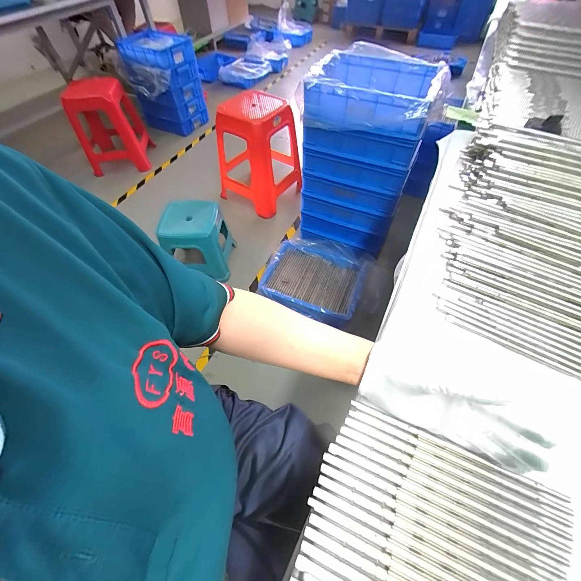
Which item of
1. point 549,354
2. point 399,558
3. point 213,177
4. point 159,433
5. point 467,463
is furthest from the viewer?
point 213,177

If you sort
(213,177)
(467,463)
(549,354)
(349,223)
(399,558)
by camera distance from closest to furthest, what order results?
(399,558) → (467,463) → (549,354) → (349,223) → (213,177)

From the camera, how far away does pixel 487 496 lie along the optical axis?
261mm

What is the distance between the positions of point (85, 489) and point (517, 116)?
1012mm

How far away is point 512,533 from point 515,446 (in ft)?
0.251

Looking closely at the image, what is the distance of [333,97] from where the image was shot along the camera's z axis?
2.986 feet

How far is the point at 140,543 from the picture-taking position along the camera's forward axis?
14.3cm

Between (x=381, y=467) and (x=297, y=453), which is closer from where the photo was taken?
(x=381, y=467)

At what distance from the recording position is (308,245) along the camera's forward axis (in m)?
1.297

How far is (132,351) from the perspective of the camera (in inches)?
7.08

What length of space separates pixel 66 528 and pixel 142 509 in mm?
35

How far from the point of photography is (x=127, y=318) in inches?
7.18

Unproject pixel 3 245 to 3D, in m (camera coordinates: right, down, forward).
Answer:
(-0.148, -0.023, 0.145)

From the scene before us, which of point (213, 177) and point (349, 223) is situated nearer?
point (349, 223)

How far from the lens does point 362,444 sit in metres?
0.285

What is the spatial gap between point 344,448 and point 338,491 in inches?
1.46

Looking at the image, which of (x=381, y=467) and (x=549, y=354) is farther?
(x=549, y=354)

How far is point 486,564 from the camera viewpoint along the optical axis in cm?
23.6

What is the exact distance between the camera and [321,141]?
40.55 inches

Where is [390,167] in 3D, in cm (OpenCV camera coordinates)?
(34.0, -42.2, 95.5)

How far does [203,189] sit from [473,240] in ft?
8.071

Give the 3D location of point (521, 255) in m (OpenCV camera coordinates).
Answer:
(0.339, -0.051, 0.410)

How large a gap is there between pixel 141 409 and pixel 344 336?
21.8 cm
